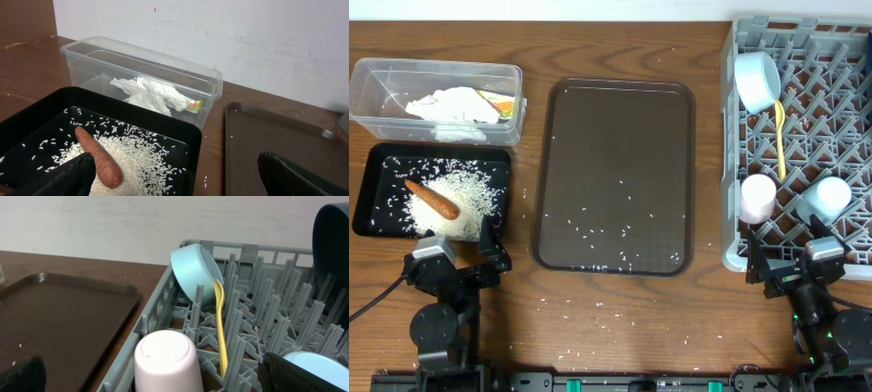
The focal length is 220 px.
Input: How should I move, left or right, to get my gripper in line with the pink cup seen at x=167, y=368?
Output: right
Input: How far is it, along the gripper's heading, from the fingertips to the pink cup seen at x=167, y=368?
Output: approximately 6.4 centimetres
